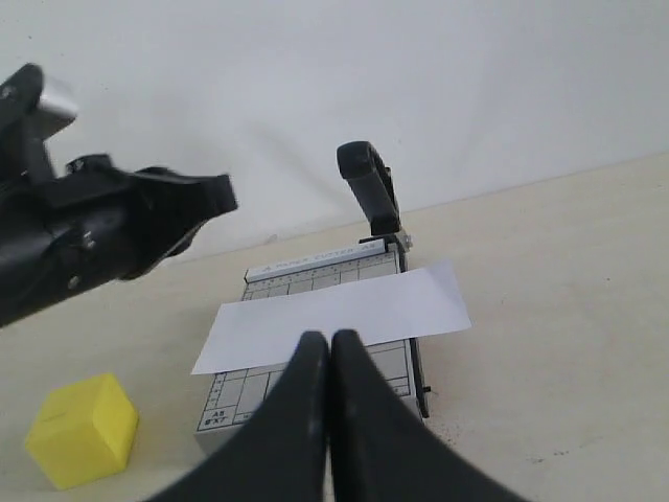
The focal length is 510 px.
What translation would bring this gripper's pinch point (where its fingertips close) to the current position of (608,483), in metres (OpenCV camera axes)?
(0.168, 0.123, 0.195)

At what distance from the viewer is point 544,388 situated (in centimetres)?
38.8

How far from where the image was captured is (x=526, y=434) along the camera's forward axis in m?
0.361

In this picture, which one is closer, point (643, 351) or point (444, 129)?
point (643, 351)

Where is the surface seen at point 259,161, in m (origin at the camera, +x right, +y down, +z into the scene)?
(-0.096, -0.087, 0.669)

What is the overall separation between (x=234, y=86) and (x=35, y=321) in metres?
0.459

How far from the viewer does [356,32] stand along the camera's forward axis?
57.4cm

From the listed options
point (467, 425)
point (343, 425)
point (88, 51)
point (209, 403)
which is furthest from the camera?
point (88, 51)

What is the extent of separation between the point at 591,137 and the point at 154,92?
52.7 cm

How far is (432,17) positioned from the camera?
0.559 metres

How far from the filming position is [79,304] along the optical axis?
2.478 ft

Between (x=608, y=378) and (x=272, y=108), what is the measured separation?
45.1cm

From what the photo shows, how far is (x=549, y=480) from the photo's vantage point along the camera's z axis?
0.328 metres

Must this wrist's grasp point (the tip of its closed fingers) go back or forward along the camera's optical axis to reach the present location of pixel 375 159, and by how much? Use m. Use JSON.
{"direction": "forward", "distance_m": 0.159}

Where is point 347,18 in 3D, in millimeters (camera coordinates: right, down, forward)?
(16, -230, 567)

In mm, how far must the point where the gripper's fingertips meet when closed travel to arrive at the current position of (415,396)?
276

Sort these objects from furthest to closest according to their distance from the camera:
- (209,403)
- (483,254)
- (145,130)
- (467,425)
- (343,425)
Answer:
(145,130), (483,254), (209,403), (467,425), (343,425)

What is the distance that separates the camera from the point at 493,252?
1.820 feet

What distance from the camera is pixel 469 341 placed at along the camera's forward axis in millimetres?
453

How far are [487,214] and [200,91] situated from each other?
1.239 feet

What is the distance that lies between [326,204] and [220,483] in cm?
63.8

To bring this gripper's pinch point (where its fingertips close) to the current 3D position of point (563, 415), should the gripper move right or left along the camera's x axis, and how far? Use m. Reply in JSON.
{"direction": "right", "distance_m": 0.162}

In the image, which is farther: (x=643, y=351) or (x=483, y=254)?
(x=483, y=254)

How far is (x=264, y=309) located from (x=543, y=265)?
28.1 centimetres

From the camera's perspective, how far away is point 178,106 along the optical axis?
637 mm

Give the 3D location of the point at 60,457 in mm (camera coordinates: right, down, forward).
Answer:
(-226, 189, 430)
